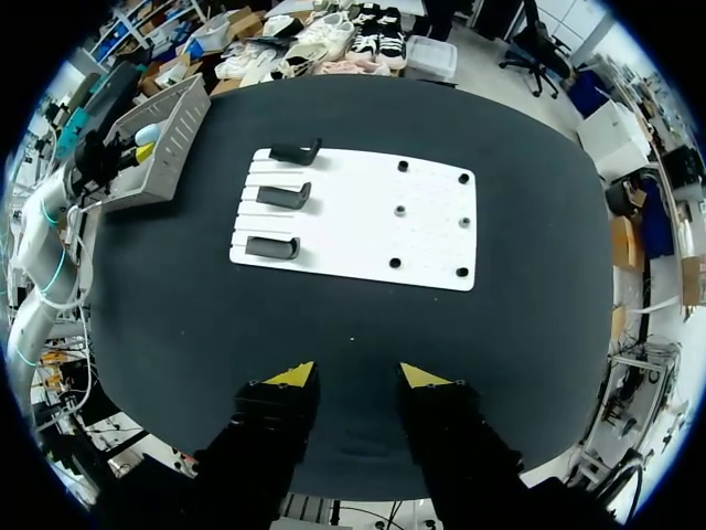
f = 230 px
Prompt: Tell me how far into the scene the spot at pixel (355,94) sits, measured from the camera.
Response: I'd say 28.2 cm.

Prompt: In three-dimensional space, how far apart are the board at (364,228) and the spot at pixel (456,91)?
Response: Approximately 31.7 cm.

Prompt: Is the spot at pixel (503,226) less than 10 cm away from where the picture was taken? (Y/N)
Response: N.

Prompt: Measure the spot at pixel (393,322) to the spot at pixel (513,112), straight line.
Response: About 44.4 cm.

